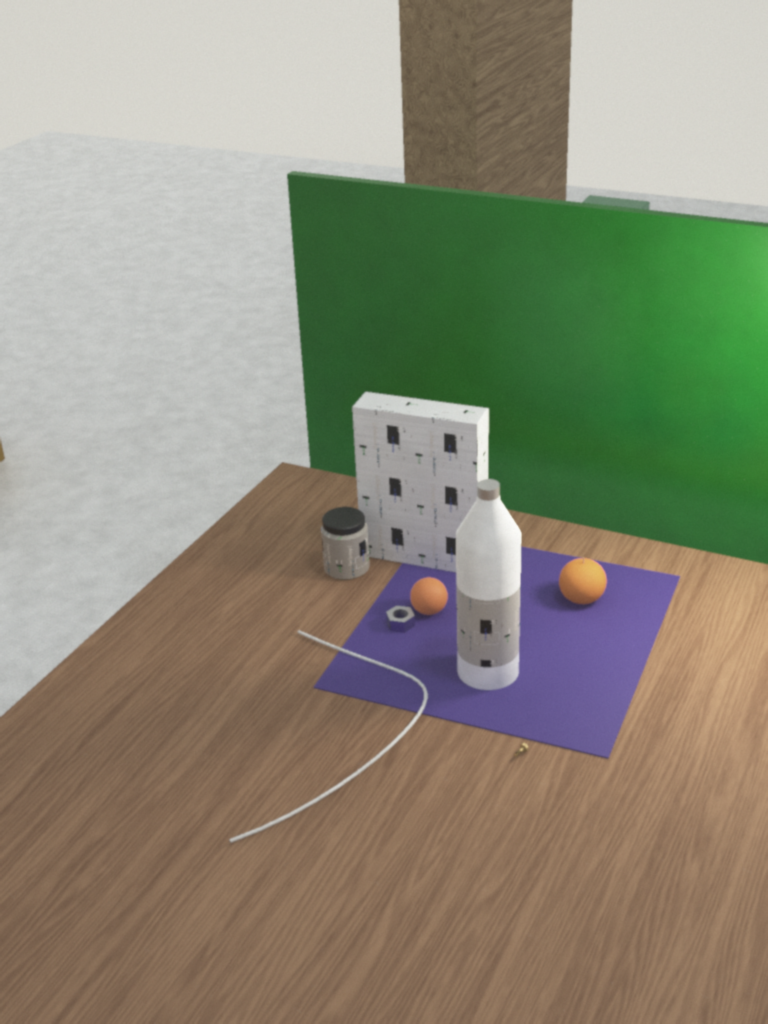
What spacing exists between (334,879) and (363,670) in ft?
1.31

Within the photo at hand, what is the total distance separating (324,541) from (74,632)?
1457 millimetres

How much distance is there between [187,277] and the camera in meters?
5.46

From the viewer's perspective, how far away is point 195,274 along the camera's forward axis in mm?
5486

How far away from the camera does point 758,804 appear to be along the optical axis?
1.65m

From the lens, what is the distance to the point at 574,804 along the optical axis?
165.8 cm

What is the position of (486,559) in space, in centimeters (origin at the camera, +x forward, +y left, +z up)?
(174.1, -13.6, -6.3)

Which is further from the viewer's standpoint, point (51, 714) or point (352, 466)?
point (352, 466)

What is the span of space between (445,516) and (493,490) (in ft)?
1.14

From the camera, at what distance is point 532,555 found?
2.15 m

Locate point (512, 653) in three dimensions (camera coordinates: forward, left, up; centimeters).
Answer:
(184.0, -18.1, -19.9)

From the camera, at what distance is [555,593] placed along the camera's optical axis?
2.05 m

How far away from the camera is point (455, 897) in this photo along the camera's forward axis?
1.54m

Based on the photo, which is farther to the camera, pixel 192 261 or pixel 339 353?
pixel 192 261

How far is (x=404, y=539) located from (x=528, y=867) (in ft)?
2.23

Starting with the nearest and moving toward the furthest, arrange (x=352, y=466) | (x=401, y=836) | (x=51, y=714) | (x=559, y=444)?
1. (x=401, y=836)
2. (x=51, y=714)
3. (x=559, y=444)
4. (x=352, y=466)

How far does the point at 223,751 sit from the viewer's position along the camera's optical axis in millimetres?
1771
